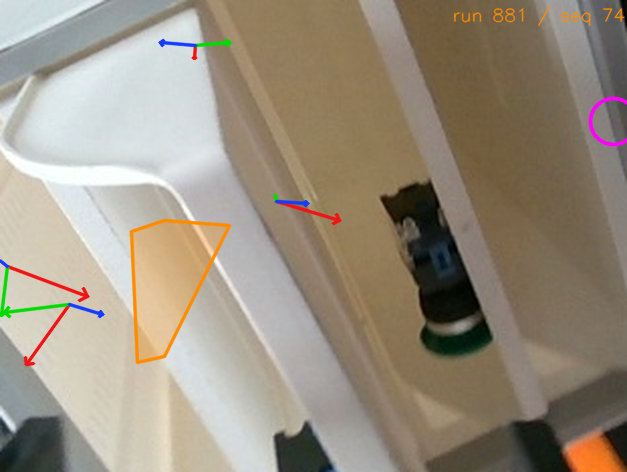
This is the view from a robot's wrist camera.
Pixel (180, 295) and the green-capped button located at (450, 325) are 124 millimetres apart.
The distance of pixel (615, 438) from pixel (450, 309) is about 238 millimetres.
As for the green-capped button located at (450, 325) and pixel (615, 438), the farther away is pixel (615, 438).
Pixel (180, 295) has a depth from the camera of 323 millimetres.
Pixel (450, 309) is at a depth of 357 millimetres.
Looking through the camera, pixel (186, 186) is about 173 millimetres away.
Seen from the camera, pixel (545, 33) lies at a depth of 320 millimetres.
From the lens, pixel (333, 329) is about 189 millimetres away.
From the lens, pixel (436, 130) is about 306 millimetres away.
